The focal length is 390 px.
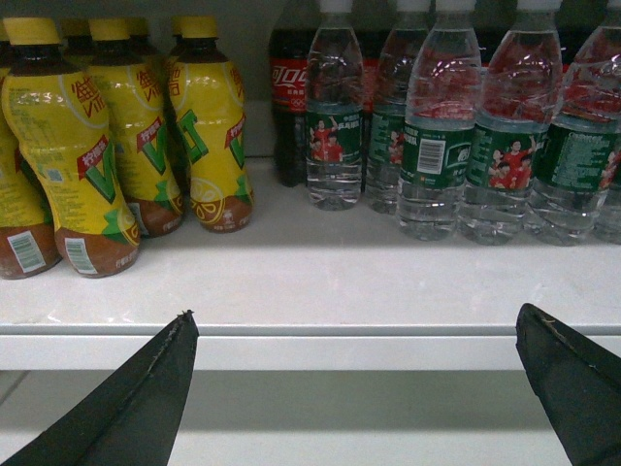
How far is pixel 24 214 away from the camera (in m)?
0.332

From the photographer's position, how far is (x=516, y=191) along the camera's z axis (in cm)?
36.4

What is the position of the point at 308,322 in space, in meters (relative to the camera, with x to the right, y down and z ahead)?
(-0.008, 0.064, 0.307)

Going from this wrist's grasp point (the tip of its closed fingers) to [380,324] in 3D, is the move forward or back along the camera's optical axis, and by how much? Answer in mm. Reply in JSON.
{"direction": "forward", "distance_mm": 204}

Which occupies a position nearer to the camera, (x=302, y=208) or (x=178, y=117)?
(x=178, y=117)

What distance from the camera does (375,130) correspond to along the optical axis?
42.3 cm

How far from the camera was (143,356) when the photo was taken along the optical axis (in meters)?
0.080

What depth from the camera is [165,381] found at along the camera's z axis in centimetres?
8.1

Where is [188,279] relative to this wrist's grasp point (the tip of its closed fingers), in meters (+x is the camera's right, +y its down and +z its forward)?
(-0.127, 0.011, 0.255)

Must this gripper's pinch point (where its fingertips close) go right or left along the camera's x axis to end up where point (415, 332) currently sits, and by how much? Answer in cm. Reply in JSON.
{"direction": "right", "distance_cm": 6.7}

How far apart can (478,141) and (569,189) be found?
0.099 m

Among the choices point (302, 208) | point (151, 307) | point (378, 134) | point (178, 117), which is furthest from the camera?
point (302, 208)

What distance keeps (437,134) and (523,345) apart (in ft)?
0.940

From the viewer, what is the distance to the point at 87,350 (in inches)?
11.88

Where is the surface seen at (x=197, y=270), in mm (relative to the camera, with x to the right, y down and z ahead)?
(-114, 27, 367)

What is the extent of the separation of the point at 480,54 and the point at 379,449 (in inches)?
17.57

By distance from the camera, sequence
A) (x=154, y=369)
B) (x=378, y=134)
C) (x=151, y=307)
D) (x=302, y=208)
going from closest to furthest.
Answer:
(x=154, y=369) < (x=151, y=307) < (x=378, y=134) < (x=302, y=208)

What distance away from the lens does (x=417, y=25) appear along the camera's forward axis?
36.3 centimetres

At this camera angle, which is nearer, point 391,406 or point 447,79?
point 447,79

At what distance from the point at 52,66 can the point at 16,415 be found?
1.511 ft

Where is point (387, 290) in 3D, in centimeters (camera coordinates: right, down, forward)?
(6.1, 4.3, 34.1)

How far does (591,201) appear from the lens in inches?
14.28

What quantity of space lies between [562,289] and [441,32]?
24.5cm

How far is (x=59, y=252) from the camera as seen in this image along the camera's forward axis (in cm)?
34.2

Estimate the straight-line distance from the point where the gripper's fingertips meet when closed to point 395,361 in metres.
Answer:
0.221

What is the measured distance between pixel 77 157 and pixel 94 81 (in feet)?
0.244

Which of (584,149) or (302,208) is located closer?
(584,149)
